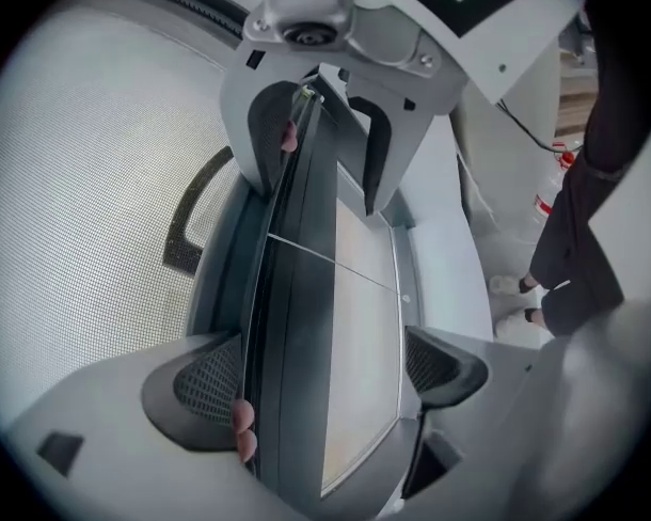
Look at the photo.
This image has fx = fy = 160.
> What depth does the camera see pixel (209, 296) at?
The depth is 80 millimetres.
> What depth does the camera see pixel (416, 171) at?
The depth is 490 millimetres.
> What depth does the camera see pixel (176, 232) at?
The depth is 103 millimetres.
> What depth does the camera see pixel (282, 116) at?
The depth is 91 millimetres.
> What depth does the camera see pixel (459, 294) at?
The depth is 556 millimetres.
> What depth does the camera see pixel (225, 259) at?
The depth is 91 millimetres.
